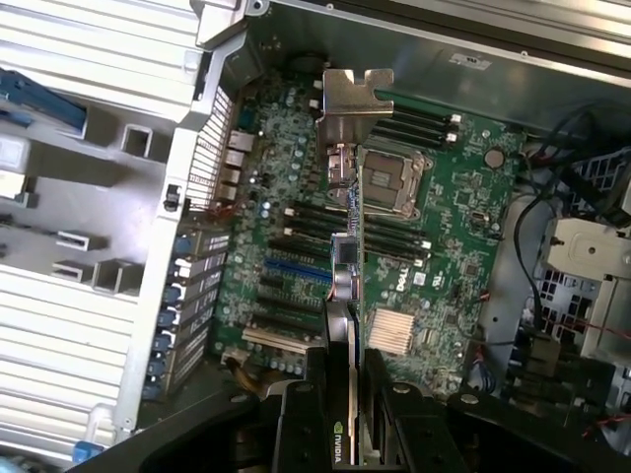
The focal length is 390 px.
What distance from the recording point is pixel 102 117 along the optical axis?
1.375 ft

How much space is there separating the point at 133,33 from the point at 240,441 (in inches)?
18.72

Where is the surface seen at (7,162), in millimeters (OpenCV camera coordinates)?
(-242, -62, 302)

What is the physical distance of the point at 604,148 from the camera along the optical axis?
1.255 feet

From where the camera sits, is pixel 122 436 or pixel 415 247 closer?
pixel 122 436

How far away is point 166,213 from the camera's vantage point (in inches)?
10.81

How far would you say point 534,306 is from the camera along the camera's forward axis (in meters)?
0.412

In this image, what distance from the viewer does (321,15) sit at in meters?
0.270

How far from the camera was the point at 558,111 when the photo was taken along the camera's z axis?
13.88 inches

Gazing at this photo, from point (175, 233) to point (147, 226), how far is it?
190 millimetres

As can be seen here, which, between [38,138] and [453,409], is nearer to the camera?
[453,409]

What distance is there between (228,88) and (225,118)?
1.49 inches

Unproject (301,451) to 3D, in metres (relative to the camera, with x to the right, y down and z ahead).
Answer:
(-0.003, 0.045, 0.082)

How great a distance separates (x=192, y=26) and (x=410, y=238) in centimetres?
33.8

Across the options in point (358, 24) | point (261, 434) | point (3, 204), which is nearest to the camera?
point (261, 434)

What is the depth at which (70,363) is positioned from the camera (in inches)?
17.94

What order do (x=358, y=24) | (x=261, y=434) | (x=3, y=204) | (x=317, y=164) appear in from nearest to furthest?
1. (x=261, y=434)
2. (x=358, y=24)
3. (x=317, y=164)
4. (x=3, y=204)

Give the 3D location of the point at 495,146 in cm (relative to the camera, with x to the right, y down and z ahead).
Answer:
(19.0, -10.0, 41.0)

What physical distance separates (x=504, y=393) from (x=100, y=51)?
1.849 ft

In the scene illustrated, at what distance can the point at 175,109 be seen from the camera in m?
0.438

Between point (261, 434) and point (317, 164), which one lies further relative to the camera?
point (317, 164)

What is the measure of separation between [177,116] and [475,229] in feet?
1.156

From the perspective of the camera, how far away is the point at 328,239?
0.414 meters
